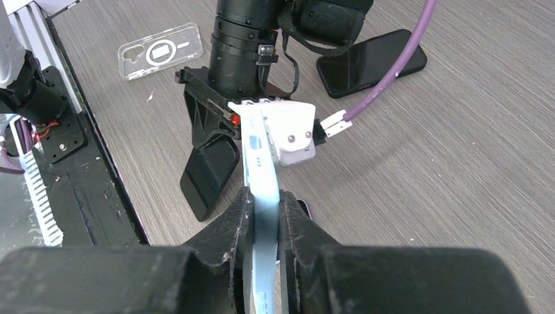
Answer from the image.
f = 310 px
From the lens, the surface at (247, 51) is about 26.0 centimetres away.
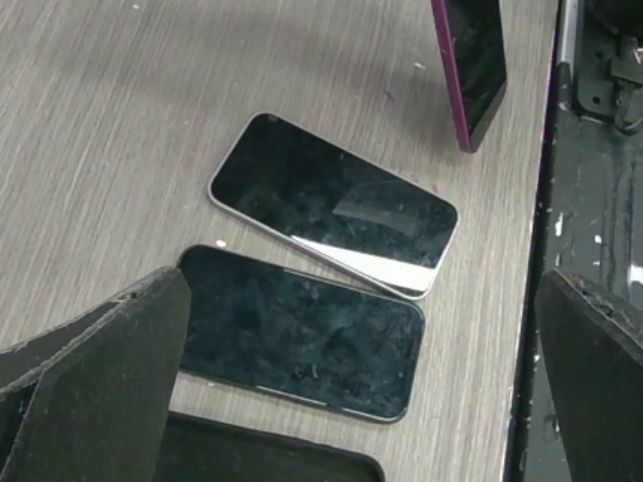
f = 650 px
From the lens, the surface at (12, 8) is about 42.1 centimetres away.
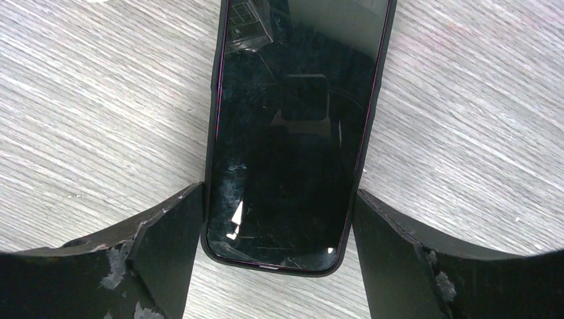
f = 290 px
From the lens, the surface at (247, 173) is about 13.4 centimetres away.
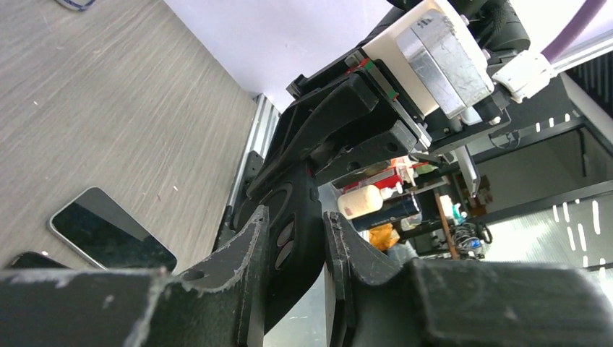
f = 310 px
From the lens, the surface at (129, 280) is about 3.3 centimetres away.
